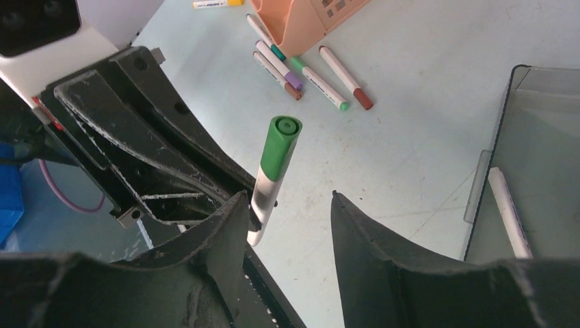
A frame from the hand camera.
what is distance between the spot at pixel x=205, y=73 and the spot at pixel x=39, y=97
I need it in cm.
That's roughly 40.8 cm.
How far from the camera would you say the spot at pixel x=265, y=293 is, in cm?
The camera is 39.1 cm from the spot at pixel x=265, y=293.
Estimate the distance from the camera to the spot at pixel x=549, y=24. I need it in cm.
Maybe 31.2 cm.
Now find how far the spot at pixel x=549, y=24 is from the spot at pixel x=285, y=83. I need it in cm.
I'd say 31.1 cm.
